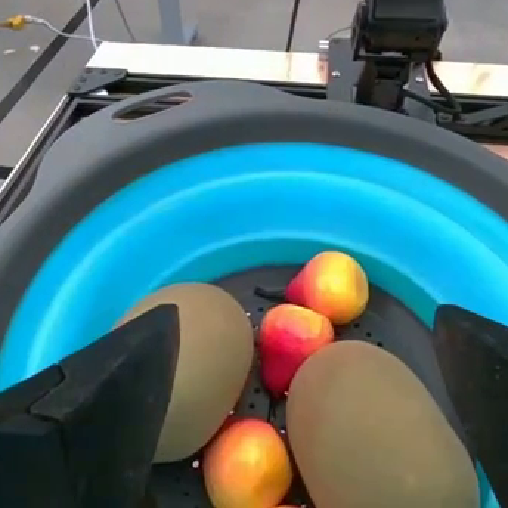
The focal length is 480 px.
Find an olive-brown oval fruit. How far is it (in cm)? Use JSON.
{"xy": [378, 451], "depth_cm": 13.8}
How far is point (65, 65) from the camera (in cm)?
228.4
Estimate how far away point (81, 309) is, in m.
0.169
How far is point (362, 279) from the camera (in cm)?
20.6
